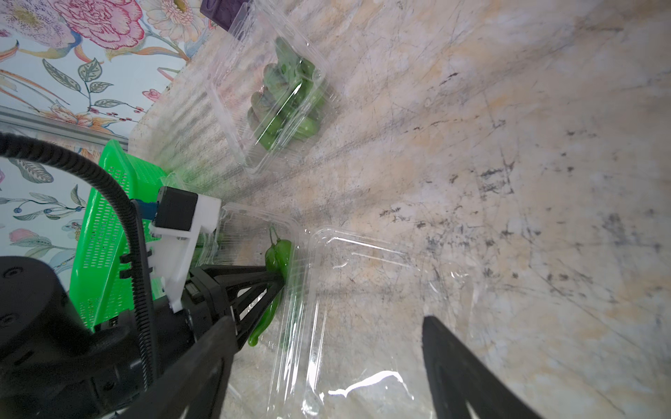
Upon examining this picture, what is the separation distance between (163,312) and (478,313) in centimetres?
23.6

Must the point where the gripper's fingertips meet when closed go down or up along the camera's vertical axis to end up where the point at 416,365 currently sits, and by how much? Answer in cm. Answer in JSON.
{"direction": "down", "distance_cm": 7.3}

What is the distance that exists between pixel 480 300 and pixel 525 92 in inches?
5.62

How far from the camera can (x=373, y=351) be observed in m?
0.210

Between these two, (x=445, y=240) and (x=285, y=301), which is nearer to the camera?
(x=445, y=240)

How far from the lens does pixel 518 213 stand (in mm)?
162

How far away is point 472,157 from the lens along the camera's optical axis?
182 millimetres

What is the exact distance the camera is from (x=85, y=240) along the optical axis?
0.528m

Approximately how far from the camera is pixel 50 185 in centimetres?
64.3

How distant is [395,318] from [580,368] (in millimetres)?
111

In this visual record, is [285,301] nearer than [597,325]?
No

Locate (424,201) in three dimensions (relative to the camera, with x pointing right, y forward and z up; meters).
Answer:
(0.082, 0.199, -0.001)

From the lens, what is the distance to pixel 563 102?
15.6cm

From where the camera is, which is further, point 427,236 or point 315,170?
point 315,170

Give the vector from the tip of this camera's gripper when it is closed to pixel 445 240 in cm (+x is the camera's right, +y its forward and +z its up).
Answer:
(9.3, 9.1, 2.1)

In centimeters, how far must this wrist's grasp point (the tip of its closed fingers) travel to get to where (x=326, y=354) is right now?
17.1

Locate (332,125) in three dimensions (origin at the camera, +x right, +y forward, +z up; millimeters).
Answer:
(6, 266, 79)

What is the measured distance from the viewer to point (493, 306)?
0.164 meters

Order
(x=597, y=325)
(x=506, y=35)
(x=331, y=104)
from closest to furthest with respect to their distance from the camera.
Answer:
(x=597, y=325)
(x=506, y=35)
(x=331, y=104)

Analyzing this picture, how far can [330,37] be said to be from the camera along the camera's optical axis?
28.2 centimetres

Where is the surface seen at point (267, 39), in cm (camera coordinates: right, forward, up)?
(-9.2, 36.1, 23.2)

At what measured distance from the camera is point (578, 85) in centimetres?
15.2

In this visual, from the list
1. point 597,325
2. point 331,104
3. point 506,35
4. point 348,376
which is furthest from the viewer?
point 331,104

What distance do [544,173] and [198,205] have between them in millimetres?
254

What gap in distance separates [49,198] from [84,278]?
269 mm

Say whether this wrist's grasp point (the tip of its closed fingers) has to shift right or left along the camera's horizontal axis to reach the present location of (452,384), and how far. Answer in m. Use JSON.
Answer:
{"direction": "right", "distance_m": 0.041}

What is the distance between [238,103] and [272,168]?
0.482ft
